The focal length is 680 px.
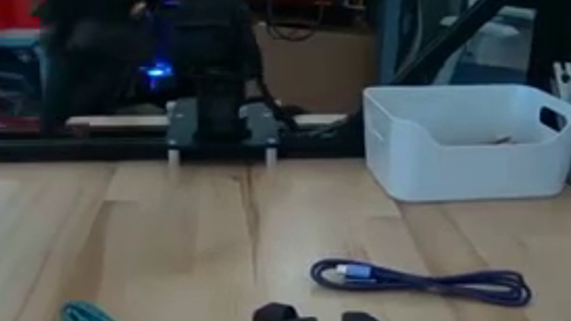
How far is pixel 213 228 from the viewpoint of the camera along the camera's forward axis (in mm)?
590

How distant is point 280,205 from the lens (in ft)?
2.100

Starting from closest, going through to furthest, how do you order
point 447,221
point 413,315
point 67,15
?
point 413,315, point 67,15, point 447,221

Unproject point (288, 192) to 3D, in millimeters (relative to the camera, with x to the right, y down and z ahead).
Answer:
(3, 33, 670)

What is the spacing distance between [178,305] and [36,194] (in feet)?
0.884

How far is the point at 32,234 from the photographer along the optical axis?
571mm

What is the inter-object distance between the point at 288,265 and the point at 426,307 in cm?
11.3

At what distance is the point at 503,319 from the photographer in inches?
17.78

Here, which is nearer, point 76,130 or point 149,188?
point 149,188

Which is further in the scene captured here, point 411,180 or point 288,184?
point 288,184

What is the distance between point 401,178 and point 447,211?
0.053 m

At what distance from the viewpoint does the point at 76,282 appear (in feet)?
1.612

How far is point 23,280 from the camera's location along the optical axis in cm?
49.3

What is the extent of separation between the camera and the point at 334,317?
45.2cm

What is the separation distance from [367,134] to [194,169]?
0.189 metres

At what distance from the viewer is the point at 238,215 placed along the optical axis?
24.28 inches

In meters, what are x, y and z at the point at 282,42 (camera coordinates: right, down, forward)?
(-0.011, -0.378, 2.255)

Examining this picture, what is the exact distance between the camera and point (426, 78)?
2.560 feet

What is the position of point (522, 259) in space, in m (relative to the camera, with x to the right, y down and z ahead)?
(0.190, 0.080, 0.540)

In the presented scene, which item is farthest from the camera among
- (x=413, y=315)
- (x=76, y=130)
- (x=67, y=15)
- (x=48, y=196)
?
(x=76, y=130)

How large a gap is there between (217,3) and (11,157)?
0.287 metres

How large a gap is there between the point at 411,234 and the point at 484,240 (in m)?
0.062

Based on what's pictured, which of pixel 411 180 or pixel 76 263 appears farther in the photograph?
pixel 411 180
